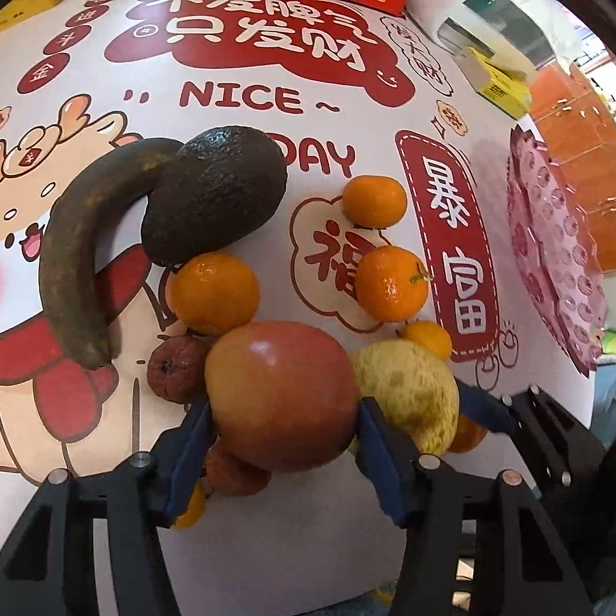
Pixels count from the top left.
If the robot picked up the dark avocado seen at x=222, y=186 and carried it over to the red apple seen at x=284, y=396, would it move up or down in the image? Answer: Down.
I'm curious, is the red apple wider than 4.3 centimeters? (Y/N) Answer: Y.
